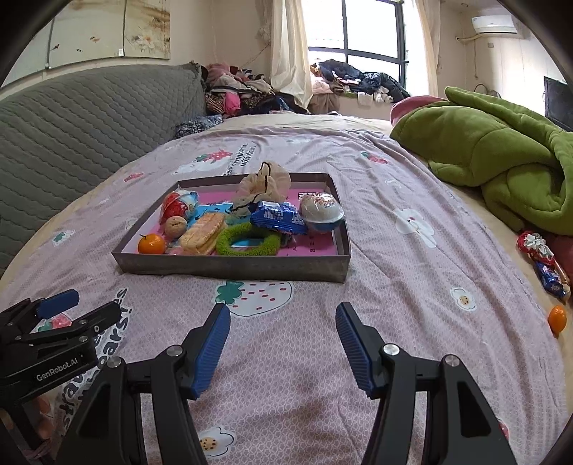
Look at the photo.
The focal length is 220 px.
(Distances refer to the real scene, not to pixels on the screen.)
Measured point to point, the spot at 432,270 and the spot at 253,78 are 2673 mm apart.
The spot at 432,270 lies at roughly 213 mm from the camera.
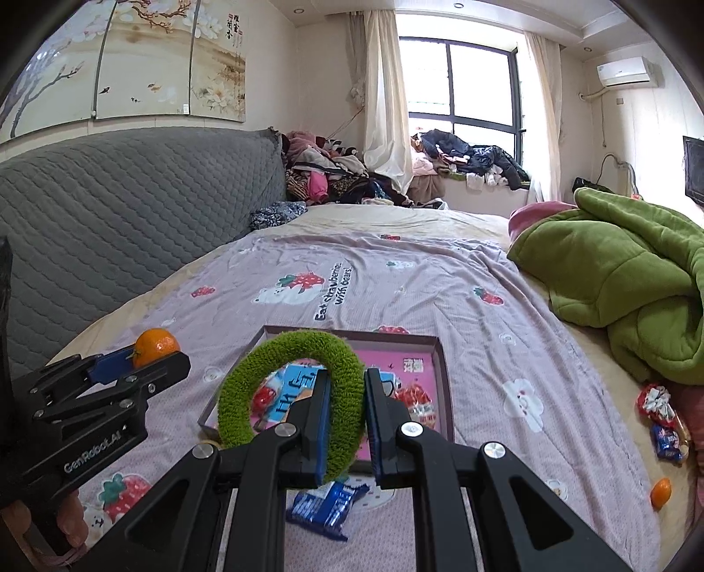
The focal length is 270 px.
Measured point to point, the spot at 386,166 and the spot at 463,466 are 2452 mm apart.
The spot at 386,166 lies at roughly 2127 mm from the camera.
